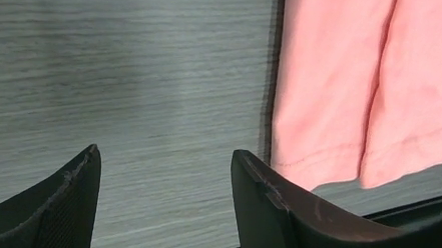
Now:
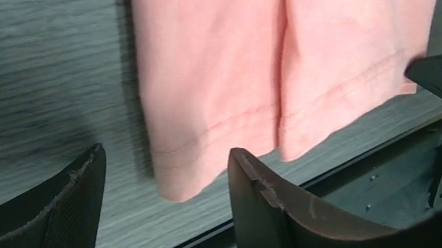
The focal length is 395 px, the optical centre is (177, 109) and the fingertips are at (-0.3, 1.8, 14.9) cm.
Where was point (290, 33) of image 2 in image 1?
[379, 92]
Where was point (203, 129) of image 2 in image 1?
[309, 153]
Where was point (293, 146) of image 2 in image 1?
[370, 177]
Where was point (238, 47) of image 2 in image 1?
[341, 98]
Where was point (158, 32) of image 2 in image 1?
[292, 83]
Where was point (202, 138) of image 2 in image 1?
[307, 159]
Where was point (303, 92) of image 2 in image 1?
[383, 136]
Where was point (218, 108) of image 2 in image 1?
[321, 140]
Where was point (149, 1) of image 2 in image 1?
[290, 62]
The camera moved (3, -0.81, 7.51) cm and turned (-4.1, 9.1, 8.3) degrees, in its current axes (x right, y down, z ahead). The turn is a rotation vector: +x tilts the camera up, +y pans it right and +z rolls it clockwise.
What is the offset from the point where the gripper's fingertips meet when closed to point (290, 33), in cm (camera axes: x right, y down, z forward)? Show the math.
In image 1: (379, 92)
Lens distortion: small, but the parallax is too slight for a reliable depth
Depth by eye ≈ 17.9 cm
Right of the camera = (x − centre x) × depth / focal length = (290 − 177) × 17.9 / 395 = 5.1 cm
Down from the camera = (y − centre y) × depth / focal length = (33 − 109) × 17.9 / 395 = -3.4 cm
From the fingertips = (right, down, depth) − fingertips = (5.1, -3.4, 17.9) − (-0.3, 1.8, 14.9) = (5.4, -5.2, 3.0) cm
Would the fingertips close on that exact spot? no
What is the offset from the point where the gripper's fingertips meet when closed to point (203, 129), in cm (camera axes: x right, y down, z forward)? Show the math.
In image 1: (309, 153)
Lens distortion: small
Without the rotation = (309, 153) rotated by (4.1, -9.1, -8.3) degrees = (245, 109)
Parallax in x = 245 − 203 = 42 px
Pixels from centre = 245 − 177 = 68 px
Depth = (focal length × move right − pixels from centre × move ahead) / parallax = (395 × 3 − 68 × 7.51) / 42 = (1185 − 510.68) / 42 = 674.32 / 42 = 16.1 cm
Right of the camera = (x − centre x) × depth / focal length = (203 − 177) × 16.1 / 395 = 1.1 cm
Down from the camera = (y − centre y) × depth / focal length = (129 − 109) × 16.1 / 395 = 0.8 cm
From the fingertips = (right, down, depth) − fingertips = (1.1, 0.8, 16.1) − (-0.3, 1.8, 14.9) = (1.4, -1.0, 1.2) cm
Would the fingertips close on that exact spot? maybe
